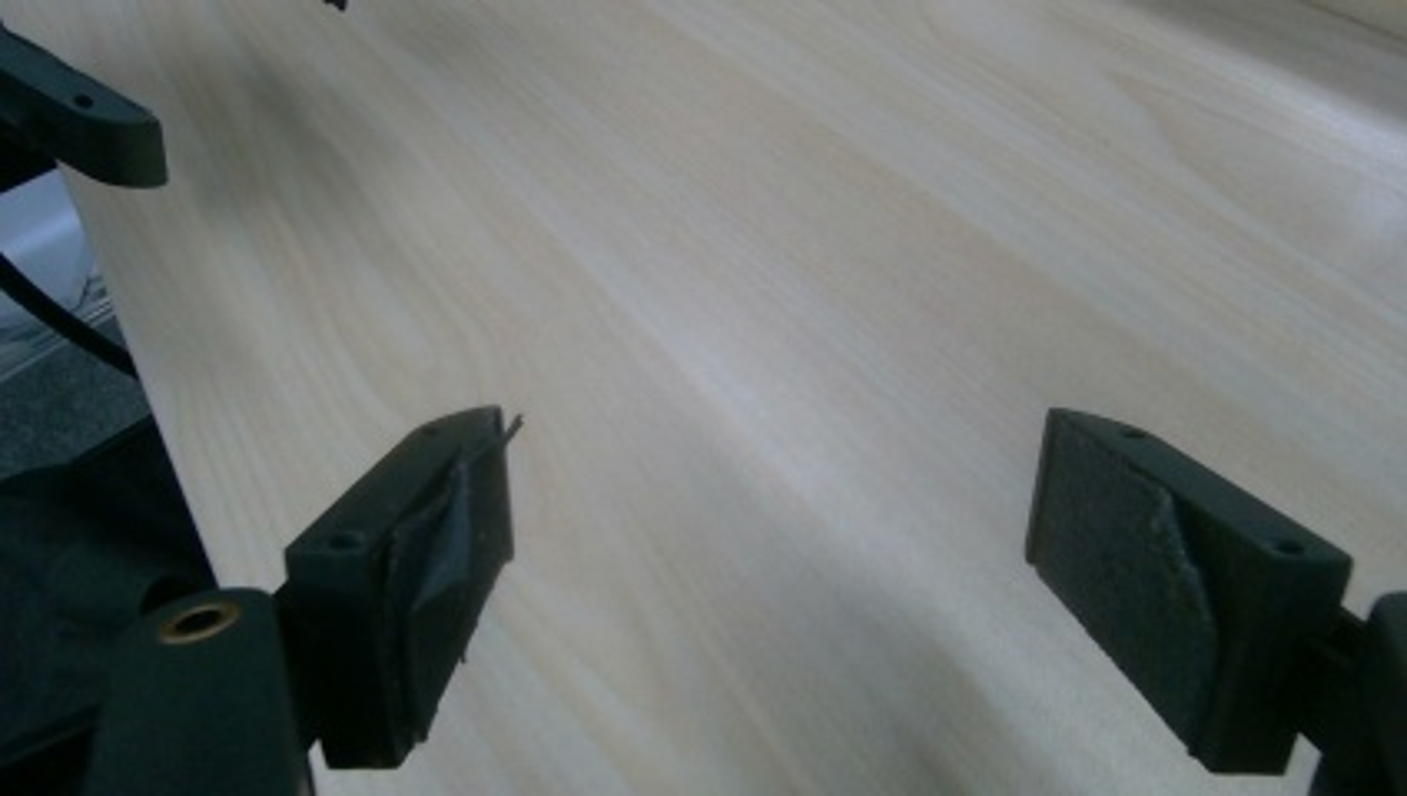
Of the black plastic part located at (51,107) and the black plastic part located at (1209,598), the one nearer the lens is the black plastic part located at (1209,598).
